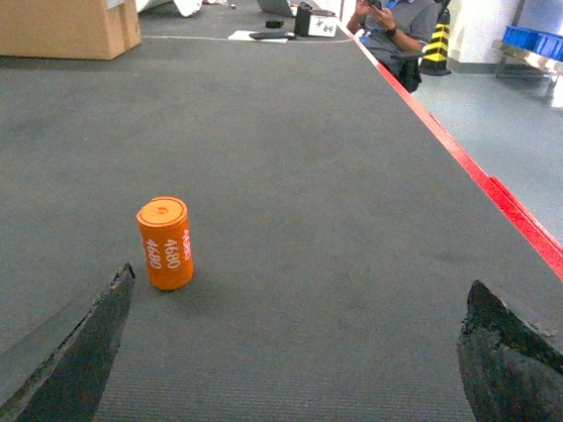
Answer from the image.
Would the orange battery at pixel [164, 225] appear on the right or left if this photo were shown mirrored?
Answer: right
Counting the orange battery at pixel [164, 225] and the red edge strip, how many lie further right in the image than the red edge strip: none or one?
Answer: none
If arms enter from the left and right edges of the photo and the nearer arm always does the grasp, should the left arm take the red edge strip?
Answer: no
